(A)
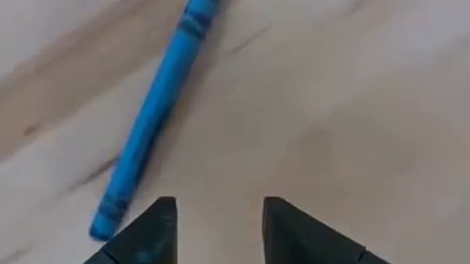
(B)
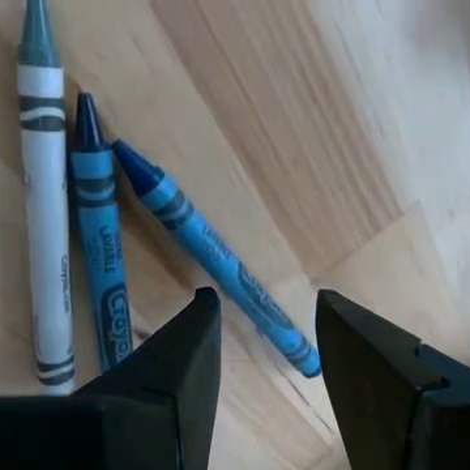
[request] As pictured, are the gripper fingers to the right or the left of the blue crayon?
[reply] right
